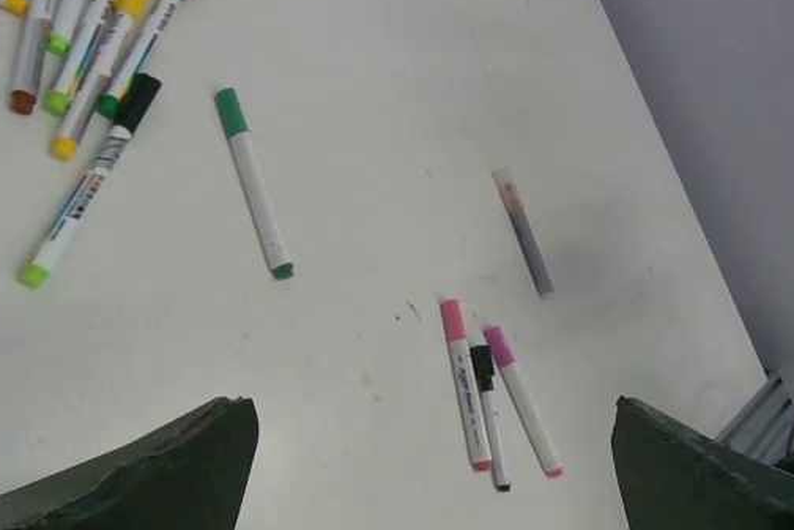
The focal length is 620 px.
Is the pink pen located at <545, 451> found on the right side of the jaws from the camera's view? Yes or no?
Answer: yes
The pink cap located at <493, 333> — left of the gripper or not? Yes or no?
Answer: no
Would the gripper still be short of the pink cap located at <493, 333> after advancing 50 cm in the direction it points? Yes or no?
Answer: no
